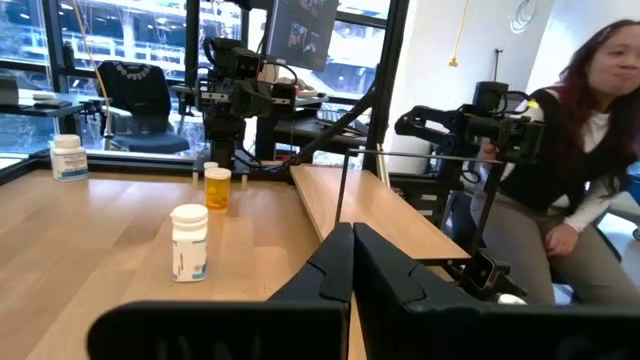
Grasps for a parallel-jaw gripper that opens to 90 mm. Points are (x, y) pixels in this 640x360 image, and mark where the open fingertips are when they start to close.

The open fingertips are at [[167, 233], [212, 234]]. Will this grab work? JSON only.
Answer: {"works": true}

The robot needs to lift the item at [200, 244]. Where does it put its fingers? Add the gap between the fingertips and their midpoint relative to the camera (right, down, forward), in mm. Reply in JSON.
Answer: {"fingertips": [[161, 236], [216, 233]], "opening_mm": 61, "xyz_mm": [-158, 62, 384]}

